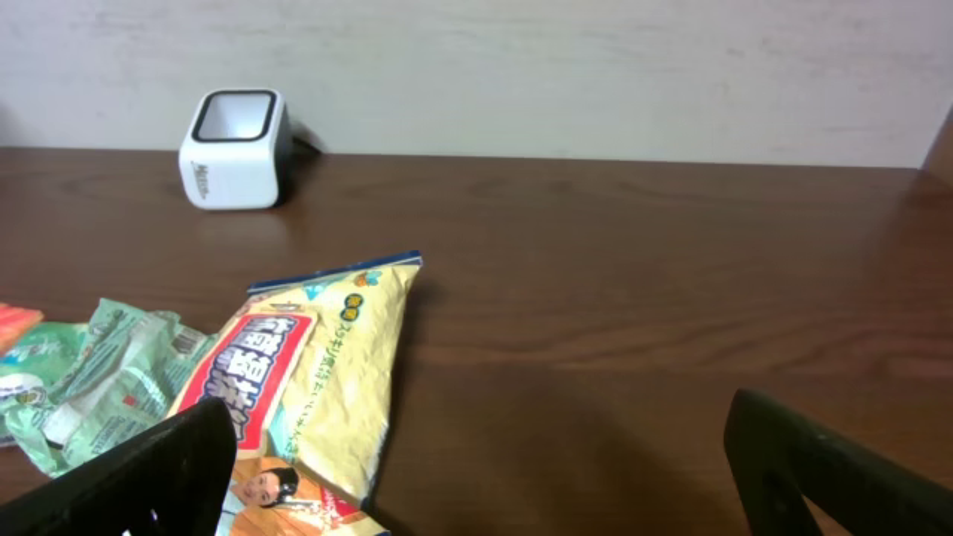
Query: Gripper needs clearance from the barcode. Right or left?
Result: right
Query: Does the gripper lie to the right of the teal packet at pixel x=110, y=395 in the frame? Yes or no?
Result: yes
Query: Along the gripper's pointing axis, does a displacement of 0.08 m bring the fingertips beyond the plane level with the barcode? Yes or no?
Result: no
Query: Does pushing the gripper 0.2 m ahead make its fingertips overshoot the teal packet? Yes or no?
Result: yes
